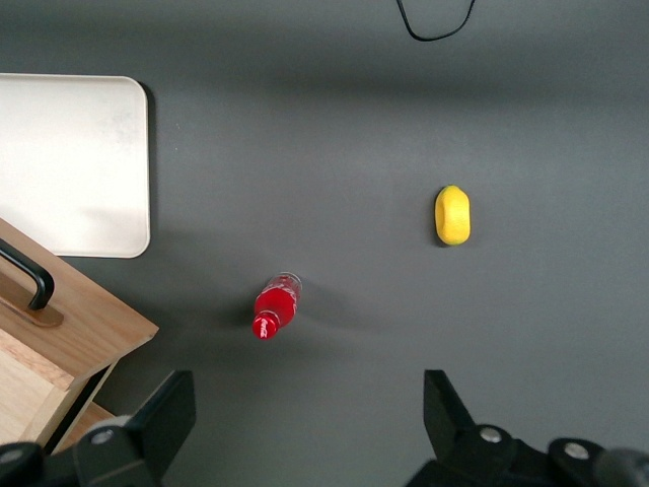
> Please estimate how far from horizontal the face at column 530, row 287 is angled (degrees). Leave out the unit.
0
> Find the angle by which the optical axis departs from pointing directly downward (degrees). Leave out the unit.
7
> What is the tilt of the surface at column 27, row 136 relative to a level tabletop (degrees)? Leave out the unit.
1
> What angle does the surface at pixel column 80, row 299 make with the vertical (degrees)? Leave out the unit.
2
